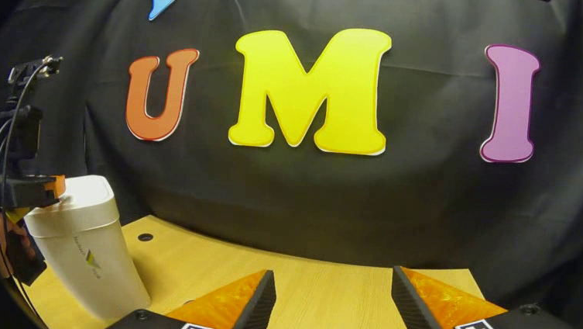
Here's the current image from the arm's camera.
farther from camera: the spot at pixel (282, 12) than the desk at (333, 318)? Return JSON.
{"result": true}
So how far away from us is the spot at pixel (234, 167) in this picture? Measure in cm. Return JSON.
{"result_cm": 59.4}
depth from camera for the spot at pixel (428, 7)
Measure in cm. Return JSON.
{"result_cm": 38.3}
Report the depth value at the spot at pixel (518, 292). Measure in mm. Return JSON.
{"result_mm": 420}
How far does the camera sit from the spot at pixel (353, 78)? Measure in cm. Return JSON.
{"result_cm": 45.9}
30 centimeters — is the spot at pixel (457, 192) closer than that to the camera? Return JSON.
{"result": false}
